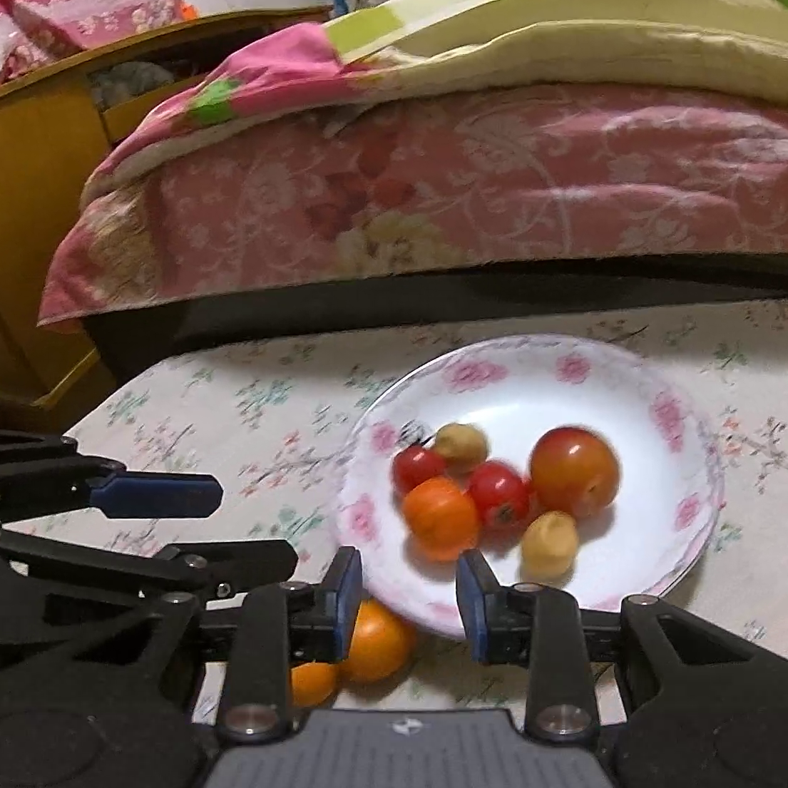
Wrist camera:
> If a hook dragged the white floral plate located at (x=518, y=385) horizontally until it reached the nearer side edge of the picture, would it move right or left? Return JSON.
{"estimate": "right"}
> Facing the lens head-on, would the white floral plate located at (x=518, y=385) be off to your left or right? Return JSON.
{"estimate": "left"}
